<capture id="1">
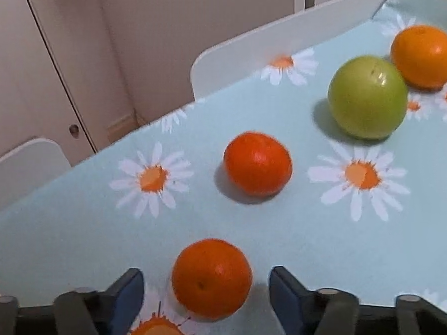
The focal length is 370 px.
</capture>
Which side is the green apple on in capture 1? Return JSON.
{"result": "right"}
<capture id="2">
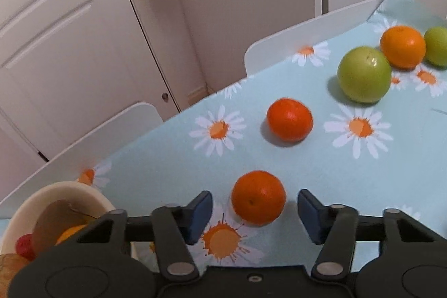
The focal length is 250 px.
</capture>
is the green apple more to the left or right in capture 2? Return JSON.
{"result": "right"}
